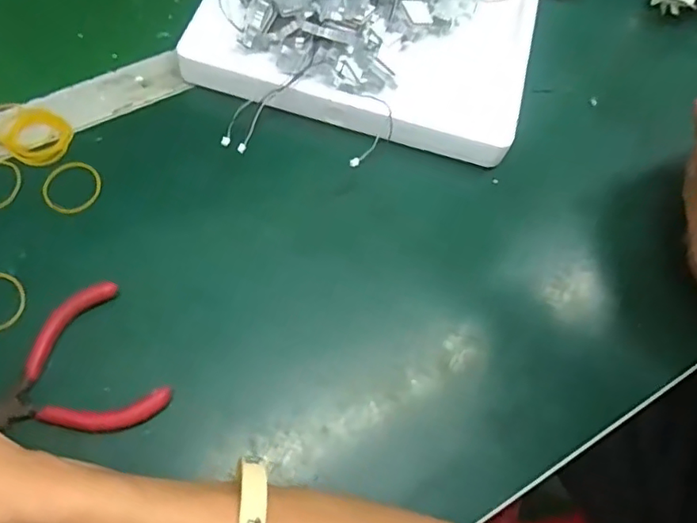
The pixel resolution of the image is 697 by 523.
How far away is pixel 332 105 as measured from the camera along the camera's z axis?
408mm

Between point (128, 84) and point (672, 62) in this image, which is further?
point (672, 62)

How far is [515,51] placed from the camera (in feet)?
1.469

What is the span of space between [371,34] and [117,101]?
0.195m

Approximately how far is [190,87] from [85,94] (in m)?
0.076

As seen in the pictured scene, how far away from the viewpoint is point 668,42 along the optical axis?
54.6cm

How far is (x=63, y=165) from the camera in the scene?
14.95 inches

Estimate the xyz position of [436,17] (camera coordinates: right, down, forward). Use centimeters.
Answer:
(6.7, -18.8, 44.4)

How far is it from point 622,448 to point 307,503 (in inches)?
16.10

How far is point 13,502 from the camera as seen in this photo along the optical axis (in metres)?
0.233

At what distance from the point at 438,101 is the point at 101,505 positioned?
1.104 feet

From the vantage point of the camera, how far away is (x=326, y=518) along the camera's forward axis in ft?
0.863

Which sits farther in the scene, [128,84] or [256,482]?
[128,84]

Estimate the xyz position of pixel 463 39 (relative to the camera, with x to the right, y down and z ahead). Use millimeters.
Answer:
(89, -173, 451)

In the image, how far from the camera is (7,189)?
0.367 meters

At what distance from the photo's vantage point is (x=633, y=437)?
0.554 meters

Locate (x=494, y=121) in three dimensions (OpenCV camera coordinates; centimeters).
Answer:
(10.4, -10.0, 41.7)

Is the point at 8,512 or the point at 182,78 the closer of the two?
the point at 8,512

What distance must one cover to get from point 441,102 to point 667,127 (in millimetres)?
227

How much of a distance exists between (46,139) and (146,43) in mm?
123

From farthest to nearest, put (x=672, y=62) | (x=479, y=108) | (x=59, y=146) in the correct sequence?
(x=672, y=62)
(x=479, y=108)
(x=59, y=146)

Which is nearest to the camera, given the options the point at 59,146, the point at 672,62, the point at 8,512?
the point at 8,512

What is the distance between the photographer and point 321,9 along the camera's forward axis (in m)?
0.416
